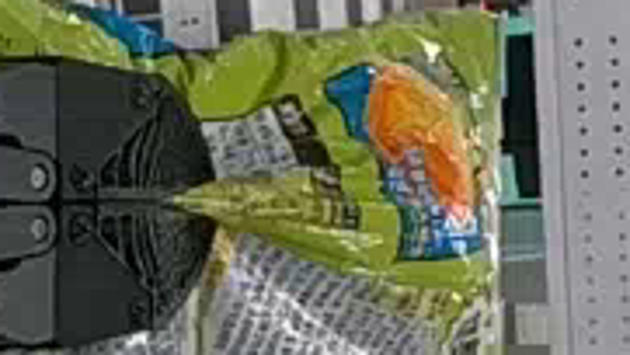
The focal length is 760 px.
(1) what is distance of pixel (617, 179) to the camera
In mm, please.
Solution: 524 mm
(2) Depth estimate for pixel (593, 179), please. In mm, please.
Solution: 529 mm
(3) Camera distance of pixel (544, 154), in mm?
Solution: 535 mm
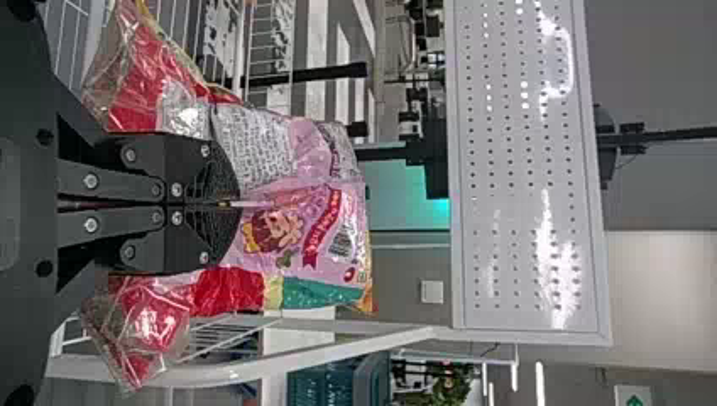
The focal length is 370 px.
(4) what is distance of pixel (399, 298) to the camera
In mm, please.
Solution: 2109 mm
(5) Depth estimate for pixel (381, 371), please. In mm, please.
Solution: 1134 mm
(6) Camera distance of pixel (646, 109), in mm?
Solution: 2597 mm
